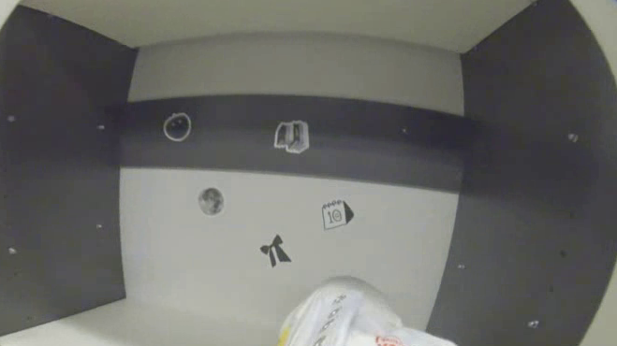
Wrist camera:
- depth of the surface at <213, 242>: 38.3 centimeters
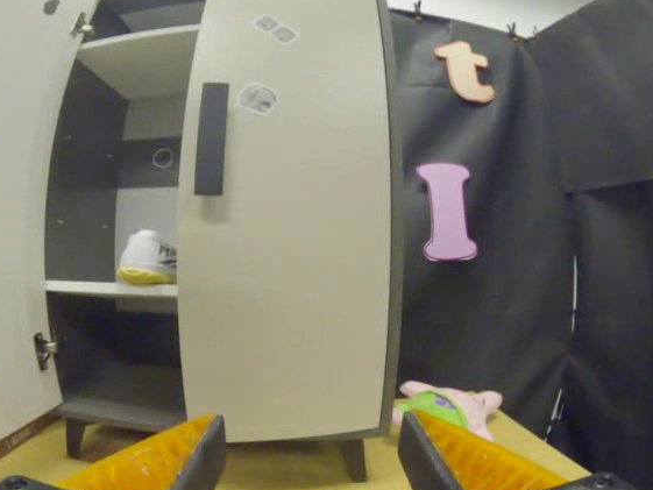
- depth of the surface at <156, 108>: 69.3 centimeters
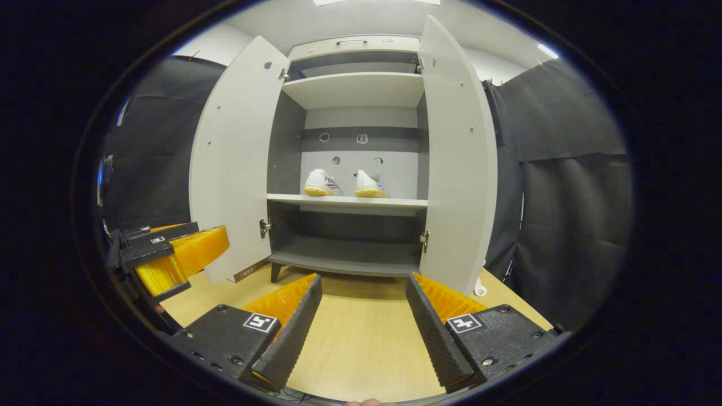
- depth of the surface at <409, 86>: 45.1 centimeters
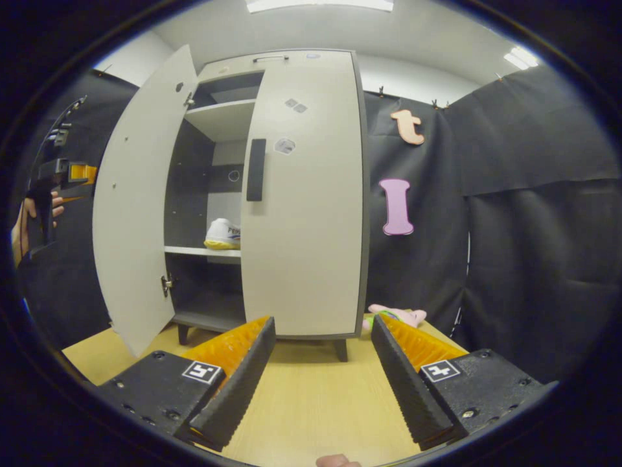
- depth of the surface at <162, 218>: 41.9 centimeters
